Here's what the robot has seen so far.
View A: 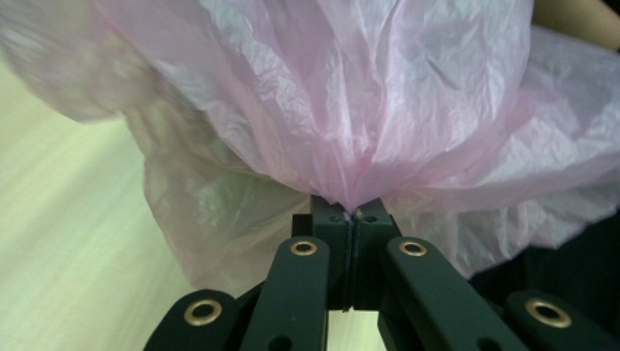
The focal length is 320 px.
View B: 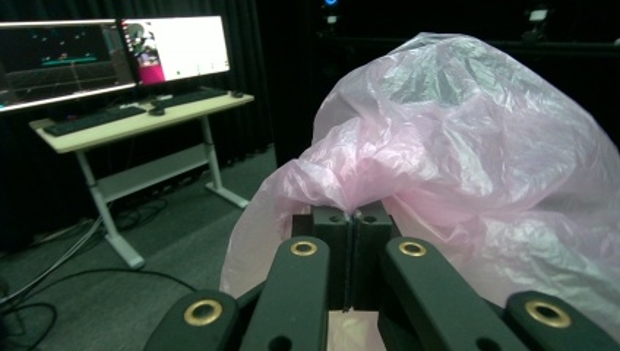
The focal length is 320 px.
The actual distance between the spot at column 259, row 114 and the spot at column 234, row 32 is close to 745 millimetres.
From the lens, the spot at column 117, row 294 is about 1590 millimetres away.
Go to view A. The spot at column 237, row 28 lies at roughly 118 millimetres from the camera.
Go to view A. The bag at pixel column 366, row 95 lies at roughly 114 millimetres from the camera.
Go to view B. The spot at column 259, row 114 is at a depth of 2920 millimetres.
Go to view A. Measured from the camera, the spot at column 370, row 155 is 101 millimetres away.
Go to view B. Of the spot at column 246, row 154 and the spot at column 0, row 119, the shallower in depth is the spot at column 0, row 119.
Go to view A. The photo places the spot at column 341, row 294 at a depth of 86 millimetres.
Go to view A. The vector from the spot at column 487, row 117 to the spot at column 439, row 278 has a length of 88 millimetres.
